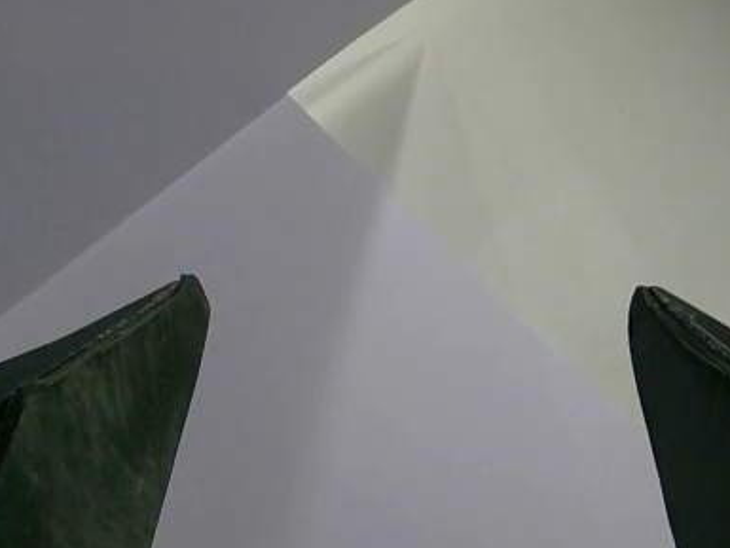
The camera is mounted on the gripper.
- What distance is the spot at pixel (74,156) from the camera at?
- roughly 1016 mm
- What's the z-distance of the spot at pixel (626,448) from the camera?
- roughly 1030 mm
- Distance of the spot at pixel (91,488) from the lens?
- roughly 110 mm
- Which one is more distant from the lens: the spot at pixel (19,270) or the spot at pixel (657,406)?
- the spot at pixel (19,270)
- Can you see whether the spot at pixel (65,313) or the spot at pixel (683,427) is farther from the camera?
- the spot at pixel (65,313)
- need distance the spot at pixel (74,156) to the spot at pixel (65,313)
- roughly 261 mm
